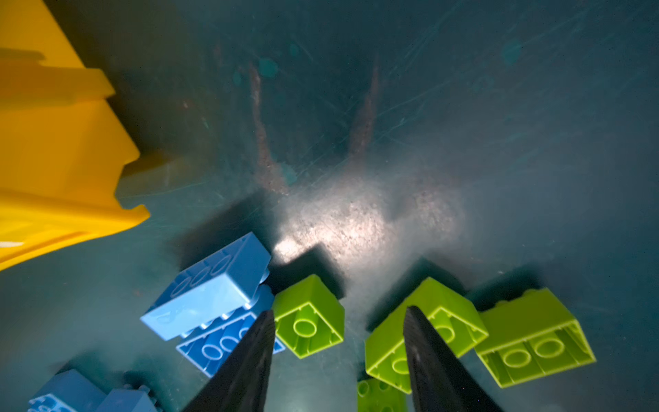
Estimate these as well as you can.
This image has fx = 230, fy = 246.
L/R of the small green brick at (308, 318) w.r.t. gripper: left
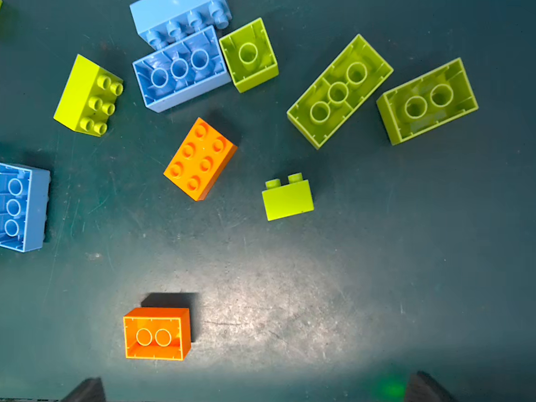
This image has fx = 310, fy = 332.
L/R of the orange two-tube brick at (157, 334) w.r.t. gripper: left
